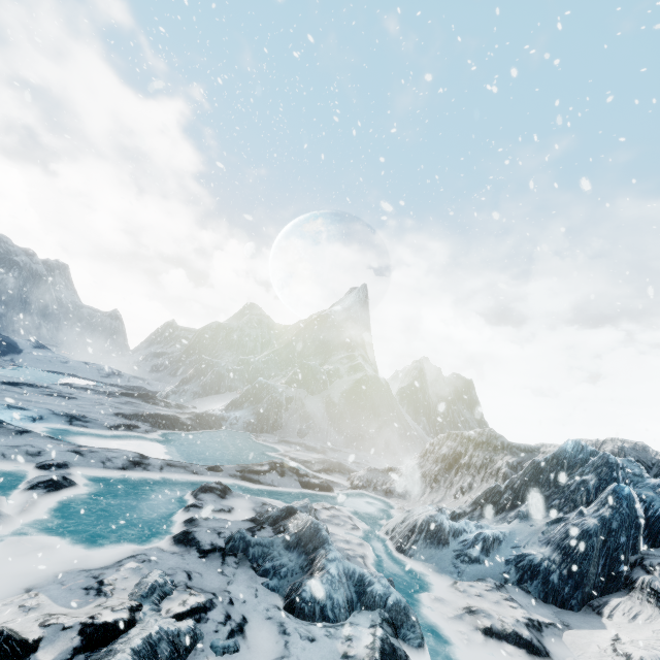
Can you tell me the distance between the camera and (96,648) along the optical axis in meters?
4.41

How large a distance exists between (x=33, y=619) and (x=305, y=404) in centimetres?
3855

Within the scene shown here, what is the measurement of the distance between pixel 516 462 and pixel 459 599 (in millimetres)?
11626

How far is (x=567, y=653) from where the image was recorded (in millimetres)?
7570

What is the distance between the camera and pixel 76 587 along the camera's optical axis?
565cm

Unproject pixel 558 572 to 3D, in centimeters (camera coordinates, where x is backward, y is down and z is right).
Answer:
(-1018, 749, 705)

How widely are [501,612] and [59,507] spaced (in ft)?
39.3

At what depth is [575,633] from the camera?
8180mm

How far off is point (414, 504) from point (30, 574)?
16.6 metres

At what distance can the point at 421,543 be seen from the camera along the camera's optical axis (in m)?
11.1

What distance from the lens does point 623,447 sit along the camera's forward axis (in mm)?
15633

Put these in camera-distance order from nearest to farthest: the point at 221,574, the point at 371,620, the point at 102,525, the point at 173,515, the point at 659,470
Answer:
1. the point at 371,620
2. the point at 221,574
3. the point at 102,525
4. the point at 173,515
5. the point at 659,470

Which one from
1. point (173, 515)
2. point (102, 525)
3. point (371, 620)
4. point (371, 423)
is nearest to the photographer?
point (371, 620)

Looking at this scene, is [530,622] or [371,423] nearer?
[530,622]

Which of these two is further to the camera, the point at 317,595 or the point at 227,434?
the point at 227,434

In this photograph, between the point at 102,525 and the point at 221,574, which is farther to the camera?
the point at 102,525

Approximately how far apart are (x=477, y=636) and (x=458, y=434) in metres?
15.1

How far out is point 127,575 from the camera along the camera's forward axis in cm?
622

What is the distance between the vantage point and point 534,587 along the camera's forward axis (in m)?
9.95

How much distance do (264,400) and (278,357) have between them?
931 inches

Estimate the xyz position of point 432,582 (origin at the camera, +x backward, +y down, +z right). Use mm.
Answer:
(-9758, 7456, 3034)

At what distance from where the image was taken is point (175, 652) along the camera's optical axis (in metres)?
4.68

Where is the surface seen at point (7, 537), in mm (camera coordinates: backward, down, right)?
(-6934, 4366, -6771)
